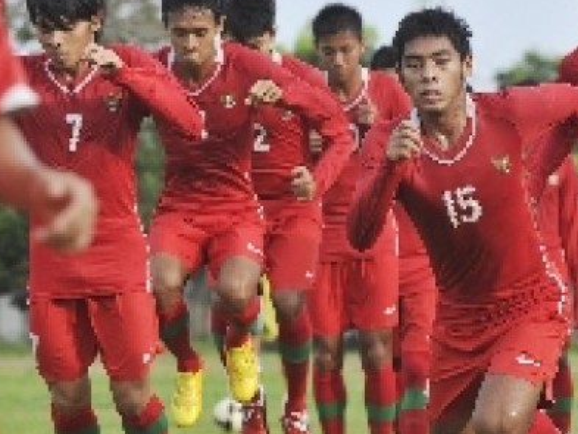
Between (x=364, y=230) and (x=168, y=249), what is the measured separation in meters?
4.05

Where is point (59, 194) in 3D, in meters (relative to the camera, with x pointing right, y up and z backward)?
(-0.45, 0.04, -4.84)

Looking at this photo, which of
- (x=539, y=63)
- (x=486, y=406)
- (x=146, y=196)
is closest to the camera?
(x=486, y=406)

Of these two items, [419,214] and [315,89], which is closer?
[419,214]

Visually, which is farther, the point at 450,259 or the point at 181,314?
the point at 181,314

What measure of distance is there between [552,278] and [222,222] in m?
3.71

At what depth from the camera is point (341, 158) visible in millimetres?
13597

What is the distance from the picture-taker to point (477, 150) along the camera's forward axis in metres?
10.1

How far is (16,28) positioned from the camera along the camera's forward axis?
44.4 meters

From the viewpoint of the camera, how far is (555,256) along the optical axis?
52.3ft

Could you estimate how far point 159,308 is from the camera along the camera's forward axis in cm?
1396

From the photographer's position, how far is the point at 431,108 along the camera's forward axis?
10019 millimetres

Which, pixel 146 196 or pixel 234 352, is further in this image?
pixel 146 196

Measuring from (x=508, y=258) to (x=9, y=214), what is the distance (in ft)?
135

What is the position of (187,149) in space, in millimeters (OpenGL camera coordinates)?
(-563, 376, -13729)

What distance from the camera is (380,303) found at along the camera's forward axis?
50.2 feet

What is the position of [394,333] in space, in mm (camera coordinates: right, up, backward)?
(686, -753, -15957)

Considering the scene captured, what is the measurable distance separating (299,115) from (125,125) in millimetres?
2195

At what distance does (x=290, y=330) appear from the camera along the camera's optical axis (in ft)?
49.5

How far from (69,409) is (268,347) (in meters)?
34.5

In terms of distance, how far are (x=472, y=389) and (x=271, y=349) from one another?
35717 mm

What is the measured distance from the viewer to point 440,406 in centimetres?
1019

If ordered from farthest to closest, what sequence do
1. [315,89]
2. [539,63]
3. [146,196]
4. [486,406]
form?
[539,63] > [146,196] > [315,89] > [486,406]
